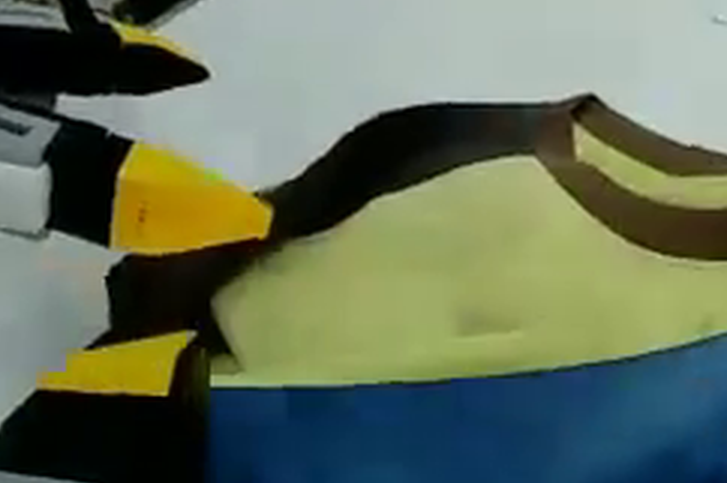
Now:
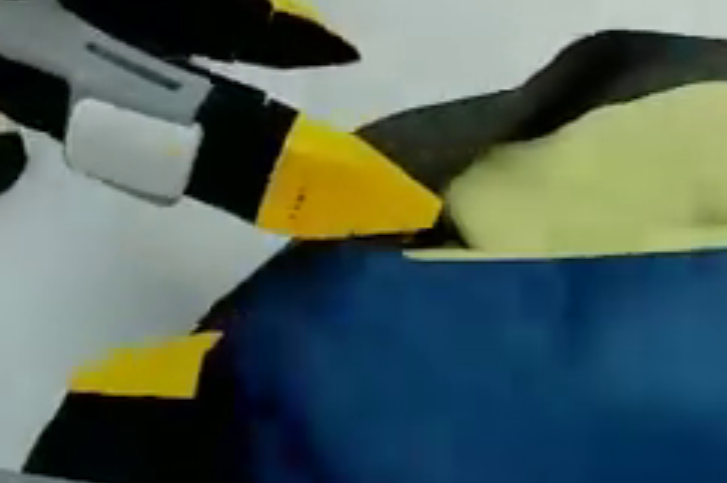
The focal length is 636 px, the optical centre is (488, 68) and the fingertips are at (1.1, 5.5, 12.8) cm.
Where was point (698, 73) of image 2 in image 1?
[490, 148]
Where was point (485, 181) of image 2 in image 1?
[257, 288]
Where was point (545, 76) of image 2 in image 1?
[319, 168]
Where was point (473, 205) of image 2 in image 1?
[242, 317]
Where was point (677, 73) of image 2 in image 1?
[469, 149]
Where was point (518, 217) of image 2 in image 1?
[285, 329]
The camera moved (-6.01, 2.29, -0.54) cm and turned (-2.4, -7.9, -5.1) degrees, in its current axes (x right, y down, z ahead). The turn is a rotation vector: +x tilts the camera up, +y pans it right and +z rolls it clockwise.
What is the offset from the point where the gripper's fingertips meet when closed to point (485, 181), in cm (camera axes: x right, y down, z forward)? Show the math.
In image 1: (257, 288)
Lens distortion: too large to triangulate
Depth by eye: about 24.8 cm
Right of the camera = (x - centre x) * depth / focal length = (485 - 488) * 24.8 / 636 = -0.1 cm
Down from the camera = (y - centre y) * depth / focal length = (181 - 68) * 24.8 / 636 = 4.4 cm
From the fingertips = (right, down, depth) - fingertips = (-0.1, 4.4, 24.8) - (1.1, 5.5, 12.8) = (-1.2, -1.1, 12.0) cm
Between the fingers? no
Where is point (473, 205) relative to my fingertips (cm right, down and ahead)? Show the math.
In image 1: (242, 317)
Lens distortion: too large to triangulate
Depth by eye: about 23.6 cm
Right of the camera = (x - centre x) * depth / focal length = (473 - 488) * 23.6 / 636 = -0.6 cm
Down from the camera = (y - centre y) * depth / focal length = (205 - 68) * 23.6 / 636 = 5.1 cm
From the fingertips = (right, down, depth) - fingertips = (-0.6, 5.1, 23.6) - (1.1, 5.5, 12.8) = (-1.7, -0.4, 10.8) cm
Between the fingers? no
